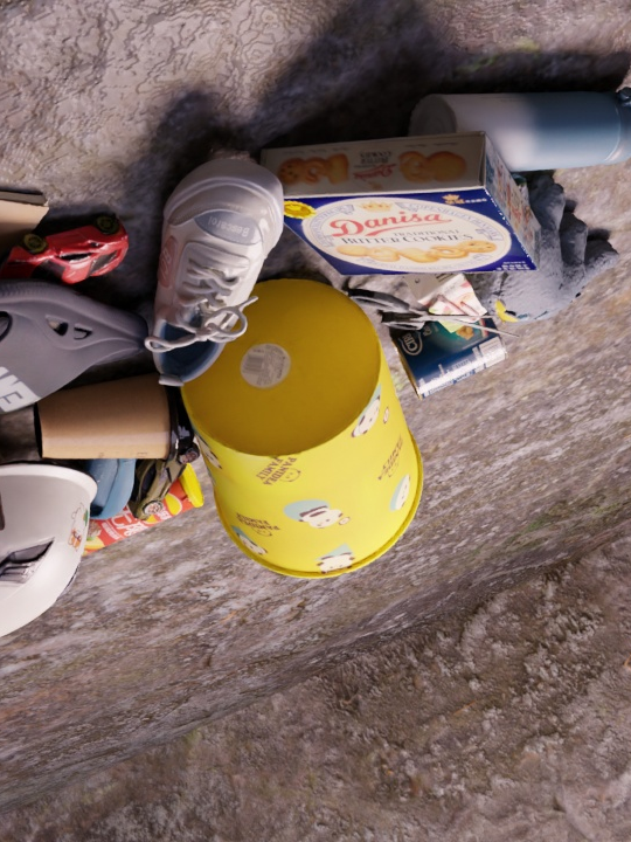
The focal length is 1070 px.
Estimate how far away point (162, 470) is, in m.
1.120
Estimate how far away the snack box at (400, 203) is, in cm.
85.5
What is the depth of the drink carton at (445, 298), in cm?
110.5
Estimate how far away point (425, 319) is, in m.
1.068
